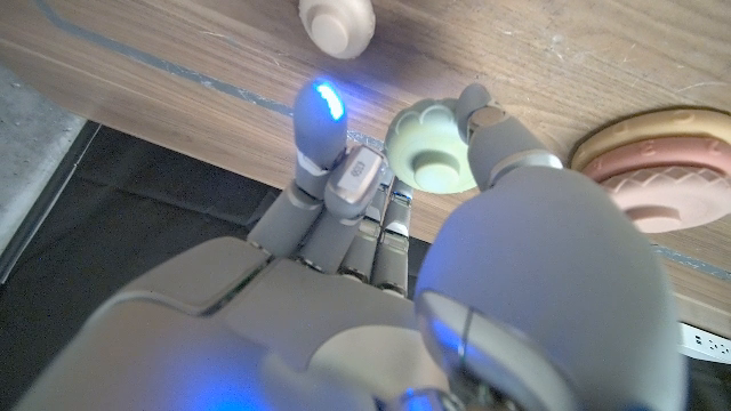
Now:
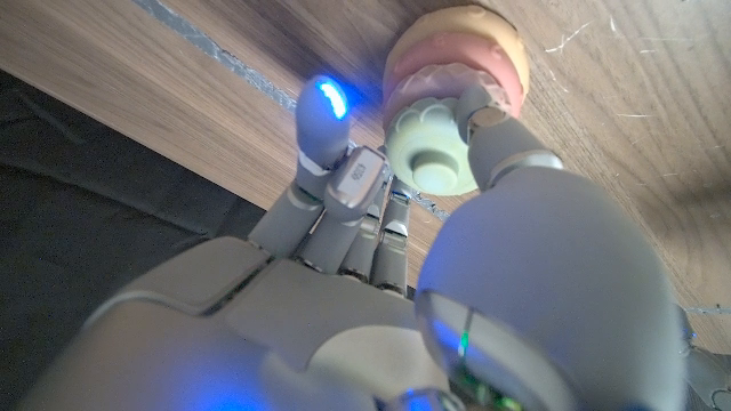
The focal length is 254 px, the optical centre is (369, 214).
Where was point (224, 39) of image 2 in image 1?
hidden
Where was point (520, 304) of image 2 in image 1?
on the gripper
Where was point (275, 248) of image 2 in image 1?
on the gripper
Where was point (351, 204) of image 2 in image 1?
moved
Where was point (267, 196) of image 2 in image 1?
[426, 231]
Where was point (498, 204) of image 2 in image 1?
on the gripper
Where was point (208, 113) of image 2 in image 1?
hidden
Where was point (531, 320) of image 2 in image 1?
on the gripper
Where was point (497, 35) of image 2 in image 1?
[709, 131]
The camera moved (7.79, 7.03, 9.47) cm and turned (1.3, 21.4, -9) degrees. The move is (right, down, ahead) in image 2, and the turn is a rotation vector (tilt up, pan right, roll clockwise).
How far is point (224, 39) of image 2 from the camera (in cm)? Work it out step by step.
Same point in image 1: hidden, so can't triangulate
Depth ≈ 19.2 cm
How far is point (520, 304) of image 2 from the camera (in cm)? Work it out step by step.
Same point in image 1: it moves with the camera, so can't triangulate
Depth ≈ 4.3 cm
